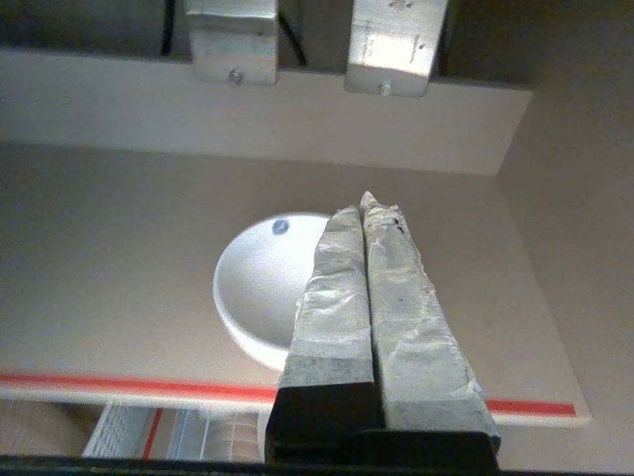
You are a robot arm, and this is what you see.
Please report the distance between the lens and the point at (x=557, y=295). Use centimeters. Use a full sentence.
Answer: From where the picture was taken, the point at (x=557, y=295) is about 33.4 centimeters away.
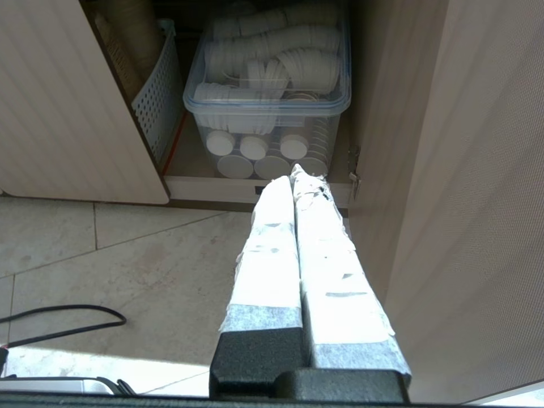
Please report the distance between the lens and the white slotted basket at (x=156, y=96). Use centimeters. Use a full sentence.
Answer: From where the picture was taken, the white slotted basket at (x=156, y=96) is about 79.2 centimeters away.
